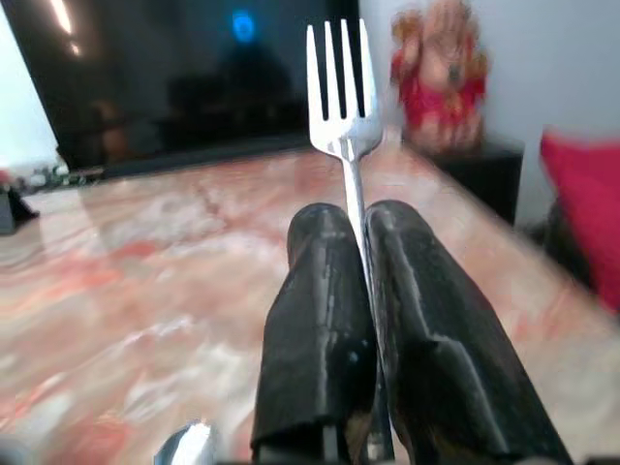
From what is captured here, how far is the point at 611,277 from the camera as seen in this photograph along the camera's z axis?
0.753 meters

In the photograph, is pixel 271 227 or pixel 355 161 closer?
pixel 355 161

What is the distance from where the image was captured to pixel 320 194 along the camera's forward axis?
0.576 meters

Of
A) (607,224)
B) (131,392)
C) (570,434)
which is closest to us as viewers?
(570,434)

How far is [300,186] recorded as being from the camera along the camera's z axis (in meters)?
0.623

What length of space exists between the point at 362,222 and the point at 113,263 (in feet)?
1.420

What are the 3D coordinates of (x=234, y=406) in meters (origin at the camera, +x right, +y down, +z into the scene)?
(-0.047, 0.114, 0.246)

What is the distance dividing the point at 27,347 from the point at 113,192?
1.638 feet

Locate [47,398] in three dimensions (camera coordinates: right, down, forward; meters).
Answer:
(-0.185, 0.122, 0.274)

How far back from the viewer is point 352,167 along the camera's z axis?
4.53 inches

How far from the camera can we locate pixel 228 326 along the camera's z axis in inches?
12.59

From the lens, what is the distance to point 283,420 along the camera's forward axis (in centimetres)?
6.7

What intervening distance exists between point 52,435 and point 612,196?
3.208 ft

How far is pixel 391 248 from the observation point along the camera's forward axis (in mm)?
76

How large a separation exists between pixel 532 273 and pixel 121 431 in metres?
0.336

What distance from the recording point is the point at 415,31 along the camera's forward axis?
122.6cm

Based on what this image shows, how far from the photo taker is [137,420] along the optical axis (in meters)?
0.247

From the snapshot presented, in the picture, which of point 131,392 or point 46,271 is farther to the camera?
point 46,271

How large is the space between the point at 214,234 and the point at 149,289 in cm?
12.1

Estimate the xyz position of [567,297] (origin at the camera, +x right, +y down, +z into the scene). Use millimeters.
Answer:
(202, 56, 302)

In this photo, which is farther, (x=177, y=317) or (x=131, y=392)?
(x=177, y=317)

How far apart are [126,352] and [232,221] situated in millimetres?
245

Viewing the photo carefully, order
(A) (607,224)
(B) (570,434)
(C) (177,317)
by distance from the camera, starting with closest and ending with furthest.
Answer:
1. (B) (570,434)
2. (C) (177,317)
3. (A) (607,224)
